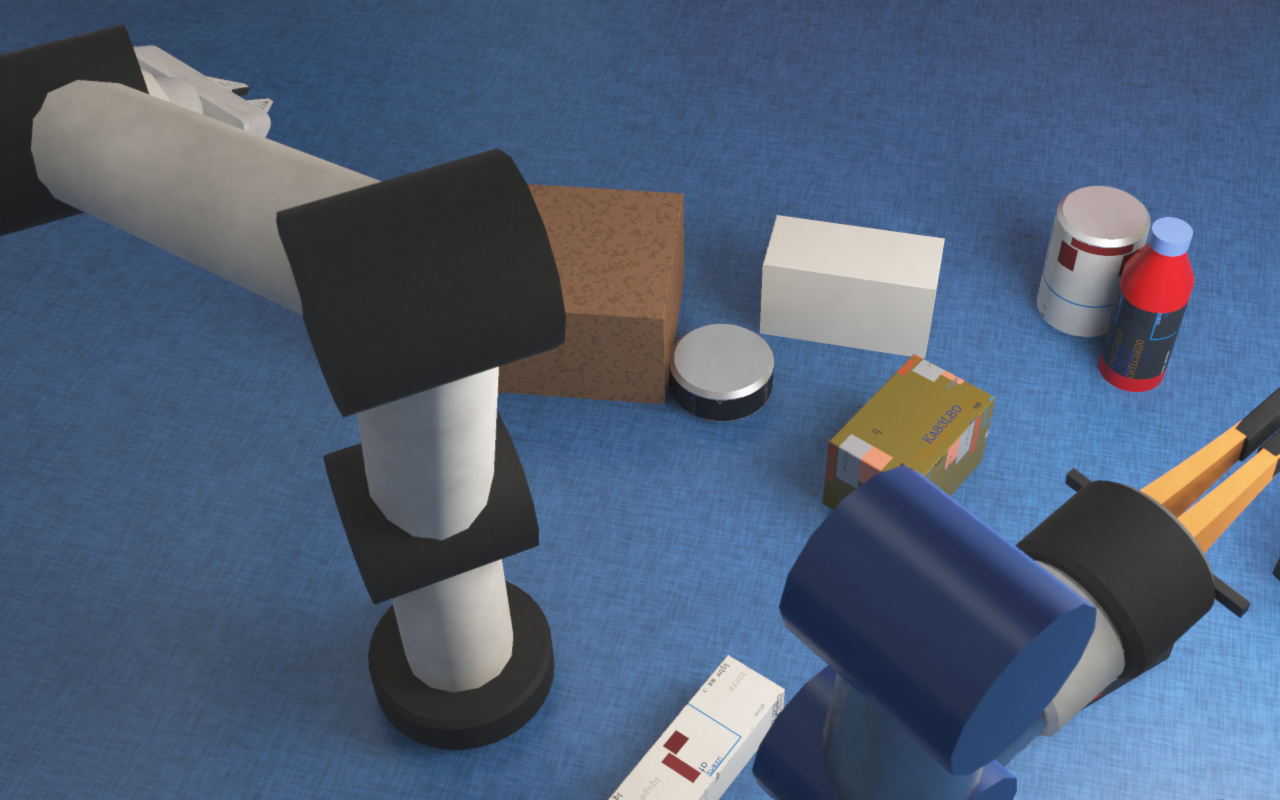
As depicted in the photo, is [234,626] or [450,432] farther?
[234,626]

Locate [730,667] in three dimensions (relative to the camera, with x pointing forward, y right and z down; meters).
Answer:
(1.071, 0.062, 0.182)

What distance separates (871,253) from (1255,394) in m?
0.332

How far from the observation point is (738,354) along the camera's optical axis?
1.274 m

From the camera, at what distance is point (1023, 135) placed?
1509mm

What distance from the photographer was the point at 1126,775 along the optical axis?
1.051m

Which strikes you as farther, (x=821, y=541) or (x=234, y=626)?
(x=234, y=626)

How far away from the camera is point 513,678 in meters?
1.073

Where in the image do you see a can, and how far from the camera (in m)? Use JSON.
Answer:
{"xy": [1089, 258], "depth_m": 1.258}

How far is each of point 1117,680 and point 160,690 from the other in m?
0.671

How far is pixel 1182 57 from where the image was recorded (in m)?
1.587

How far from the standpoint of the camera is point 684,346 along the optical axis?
1.282 m

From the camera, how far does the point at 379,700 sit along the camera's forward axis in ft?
3.552

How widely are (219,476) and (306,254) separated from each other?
61.8 cm

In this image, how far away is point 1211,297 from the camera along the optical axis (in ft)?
4.443

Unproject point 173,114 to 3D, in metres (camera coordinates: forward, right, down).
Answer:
(0.824, -0.245, -0.150)

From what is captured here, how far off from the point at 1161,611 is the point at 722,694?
423 mm

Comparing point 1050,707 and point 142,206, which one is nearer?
point 1050,707
